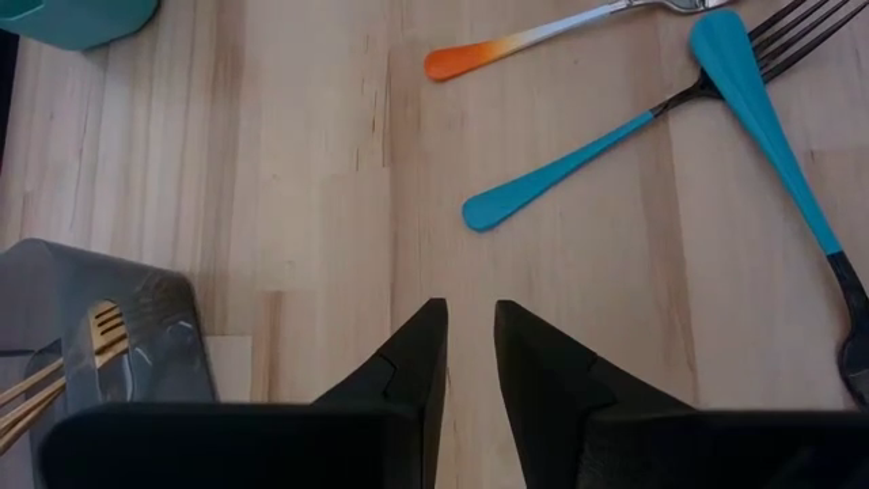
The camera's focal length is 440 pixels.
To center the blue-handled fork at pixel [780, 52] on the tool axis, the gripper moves 5 inches right and 3 inches up.
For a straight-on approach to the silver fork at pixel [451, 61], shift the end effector 0 inches left and 3 inches up.
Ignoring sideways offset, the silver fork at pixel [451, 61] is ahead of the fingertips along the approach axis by 6 inches.
